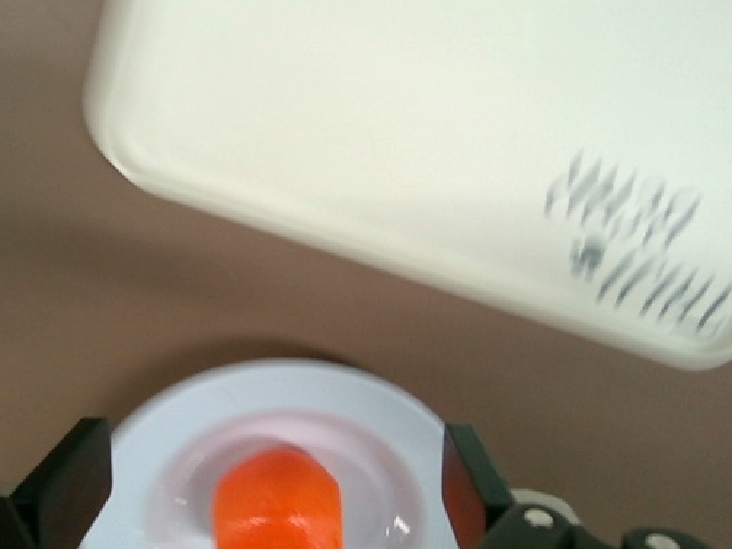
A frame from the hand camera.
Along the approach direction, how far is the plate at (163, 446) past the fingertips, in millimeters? approx. 127 mm
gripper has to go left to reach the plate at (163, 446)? yep
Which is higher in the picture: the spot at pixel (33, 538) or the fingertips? the fingertips
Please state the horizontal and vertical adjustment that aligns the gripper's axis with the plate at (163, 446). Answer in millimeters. 69 mm to the left; 58 mm down
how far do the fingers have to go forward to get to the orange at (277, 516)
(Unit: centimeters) approx. 10.5 cm
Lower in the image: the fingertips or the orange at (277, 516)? the orange at (277, 516)
